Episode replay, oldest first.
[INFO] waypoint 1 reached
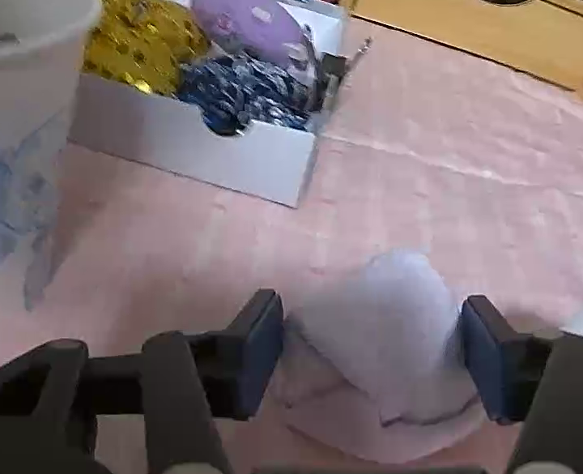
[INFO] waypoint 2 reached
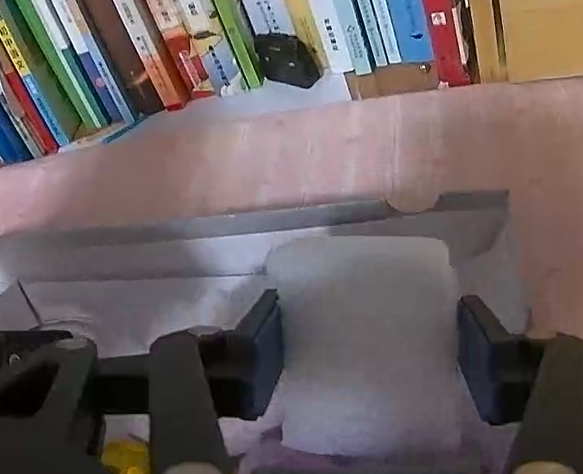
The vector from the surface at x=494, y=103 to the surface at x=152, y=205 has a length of 19.1 centimeters.
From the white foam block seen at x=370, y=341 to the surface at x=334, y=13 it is 26.1 centimeters.
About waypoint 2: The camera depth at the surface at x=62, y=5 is 35.1 centimeters.
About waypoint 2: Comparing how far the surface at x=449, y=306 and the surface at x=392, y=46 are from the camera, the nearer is the surface at x=449, y=306.
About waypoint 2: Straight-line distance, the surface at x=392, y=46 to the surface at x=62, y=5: 21.4 centimeters.
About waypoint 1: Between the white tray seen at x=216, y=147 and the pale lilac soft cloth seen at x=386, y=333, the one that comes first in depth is the pale lilac soft cloth.
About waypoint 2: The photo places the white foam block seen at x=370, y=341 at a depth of 13.0 centimeters.
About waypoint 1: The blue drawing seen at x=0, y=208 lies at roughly 14.0 centimeters from the camera.
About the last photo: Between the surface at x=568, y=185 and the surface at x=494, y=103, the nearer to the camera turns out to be the surface at x=568, y=185.
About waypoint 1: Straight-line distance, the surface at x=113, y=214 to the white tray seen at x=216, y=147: 5.0 centimeters.
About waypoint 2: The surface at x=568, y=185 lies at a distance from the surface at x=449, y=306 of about 14.5 centimeters.
